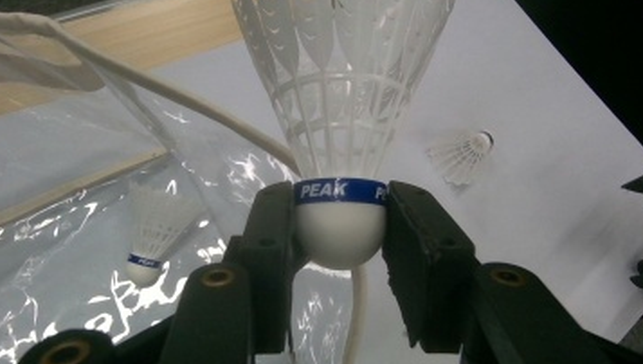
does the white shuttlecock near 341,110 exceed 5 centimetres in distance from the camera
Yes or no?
yes
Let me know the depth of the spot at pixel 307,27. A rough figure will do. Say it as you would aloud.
nine centimetres
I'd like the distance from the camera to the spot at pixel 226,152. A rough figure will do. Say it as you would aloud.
thirty-nine centimetres
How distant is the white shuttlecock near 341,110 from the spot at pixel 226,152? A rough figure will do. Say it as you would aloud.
thirty-one centimetres
